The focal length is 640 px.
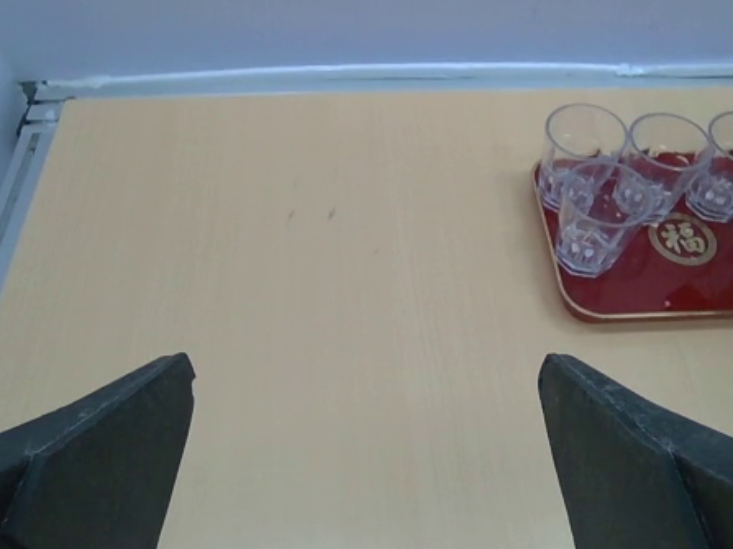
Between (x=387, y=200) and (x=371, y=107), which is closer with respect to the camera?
(x=387, y=200)

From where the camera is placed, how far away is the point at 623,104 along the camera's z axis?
0.619 m

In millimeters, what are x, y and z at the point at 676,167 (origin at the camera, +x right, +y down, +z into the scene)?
(234, -80, 476)

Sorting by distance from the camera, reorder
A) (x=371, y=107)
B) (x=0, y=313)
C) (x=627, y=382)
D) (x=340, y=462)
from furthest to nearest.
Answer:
(x=371, y=107)
(x=0, y=313)
(x=627, y=382)
(x=340, y=462)

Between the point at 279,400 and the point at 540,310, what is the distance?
0.202 metres

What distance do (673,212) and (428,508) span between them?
0.328 m

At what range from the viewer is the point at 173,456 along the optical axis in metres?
0.139

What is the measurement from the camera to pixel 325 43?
63.9cm

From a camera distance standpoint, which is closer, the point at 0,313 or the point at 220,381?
the point at 220,381

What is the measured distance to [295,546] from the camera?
0.378m

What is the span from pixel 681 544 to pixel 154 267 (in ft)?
1.549

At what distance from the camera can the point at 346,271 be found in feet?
1.636

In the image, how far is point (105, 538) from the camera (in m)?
0.106

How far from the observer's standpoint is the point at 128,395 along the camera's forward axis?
117 mm

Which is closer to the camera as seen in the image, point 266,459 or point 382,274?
point 266,459

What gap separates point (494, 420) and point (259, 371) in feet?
0.539

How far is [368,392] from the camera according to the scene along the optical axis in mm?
437

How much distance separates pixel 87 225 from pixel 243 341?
0.583ft

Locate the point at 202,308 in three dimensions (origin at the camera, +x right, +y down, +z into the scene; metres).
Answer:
(-0.121, 0.026, 0.480)

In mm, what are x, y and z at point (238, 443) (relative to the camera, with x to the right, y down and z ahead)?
(-83, 110, 417)

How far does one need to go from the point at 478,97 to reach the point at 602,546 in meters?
0.565

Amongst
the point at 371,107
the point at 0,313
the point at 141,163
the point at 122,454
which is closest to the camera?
the point at 122,454

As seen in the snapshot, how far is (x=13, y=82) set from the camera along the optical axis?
2.133ft
